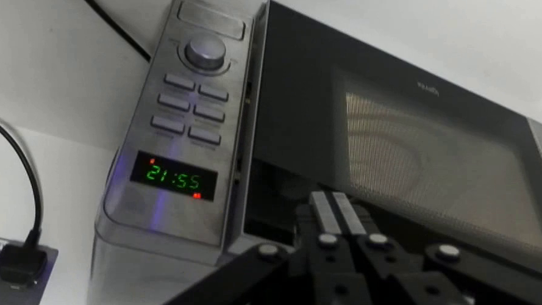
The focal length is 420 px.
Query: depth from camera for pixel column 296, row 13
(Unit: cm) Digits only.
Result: 39.0
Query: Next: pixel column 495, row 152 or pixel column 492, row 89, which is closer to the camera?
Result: pixel column 495, row 152
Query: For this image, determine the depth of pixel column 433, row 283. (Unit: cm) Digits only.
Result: 10.1
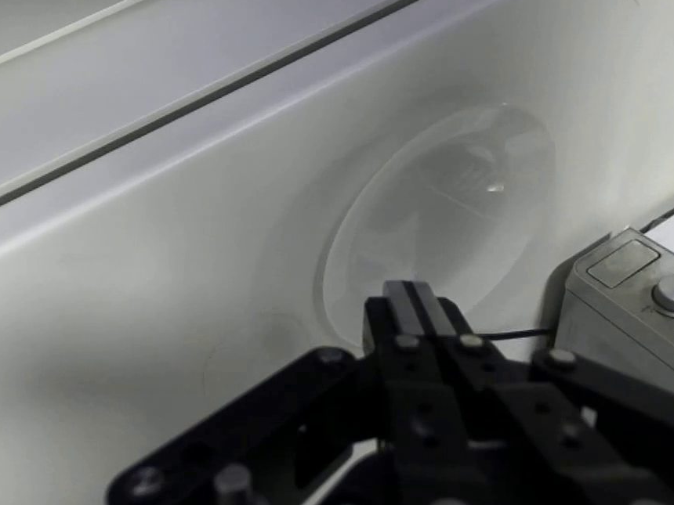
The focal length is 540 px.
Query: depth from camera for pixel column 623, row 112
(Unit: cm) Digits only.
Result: 41.8
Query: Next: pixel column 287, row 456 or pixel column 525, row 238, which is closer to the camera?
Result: pixel column 287, row 456
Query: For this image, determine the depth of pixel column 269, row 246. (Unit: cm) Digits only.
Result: 30.4
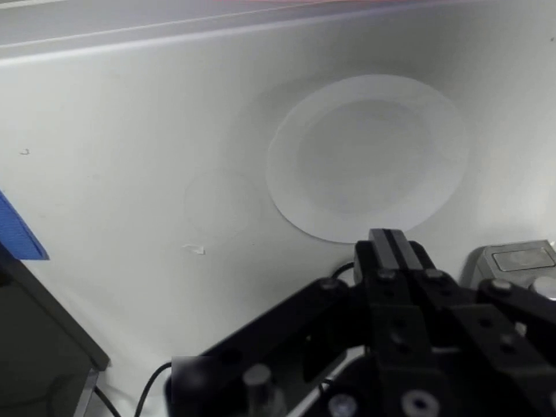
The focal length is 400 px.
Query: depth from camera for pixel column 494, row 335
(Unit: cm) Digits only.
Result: 8.9
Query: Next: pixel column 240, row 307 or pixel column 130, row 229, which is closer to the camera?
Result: pixel column 130, row 229
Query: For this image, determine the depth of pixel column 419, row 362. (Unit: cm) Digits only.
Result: 8.0
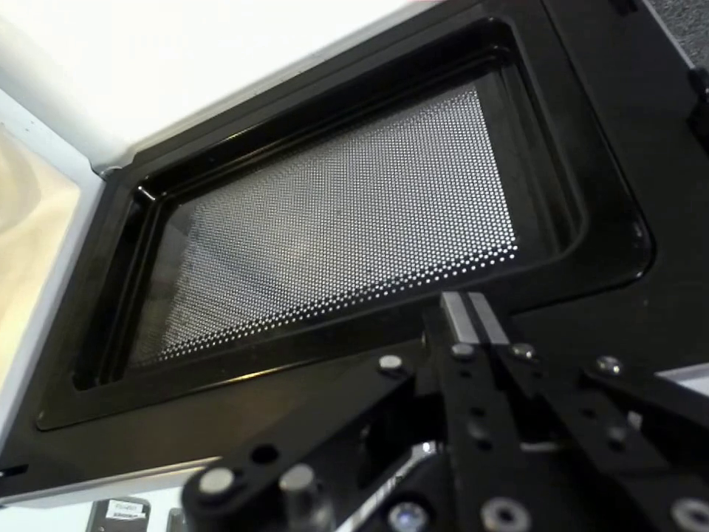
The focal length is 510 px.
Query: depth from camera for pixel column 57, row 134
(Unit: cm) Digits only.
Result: 38.2
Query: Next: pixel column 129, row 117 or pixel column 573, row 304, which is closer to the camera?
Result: pixel column 573, row 304
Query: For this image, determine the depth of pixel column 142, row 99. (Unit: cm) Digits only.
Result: 36.2
